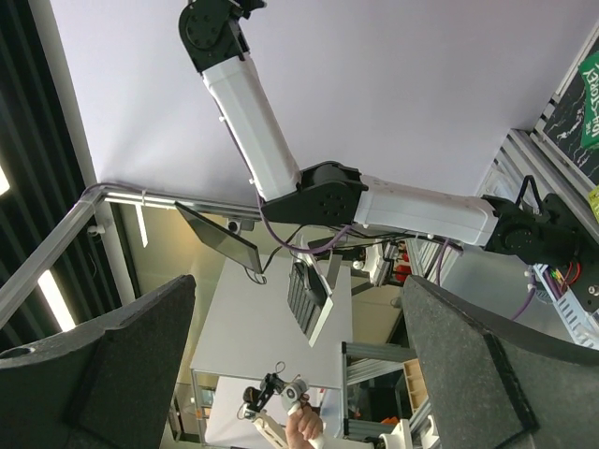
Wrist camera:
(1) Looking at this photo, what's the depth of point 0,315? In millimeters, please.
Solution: approximately 608 mm
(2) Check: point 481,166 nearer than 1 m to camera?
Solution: yes
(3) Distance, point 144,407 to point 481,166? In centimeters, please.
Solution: approximately 86.9 cm
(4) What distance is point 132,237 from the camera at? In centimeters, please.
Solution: approximately 330.9 cm
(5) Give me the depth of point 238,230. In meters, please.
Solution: approximately 0.926 m
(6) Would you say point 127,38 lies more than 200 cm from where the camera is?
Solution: no
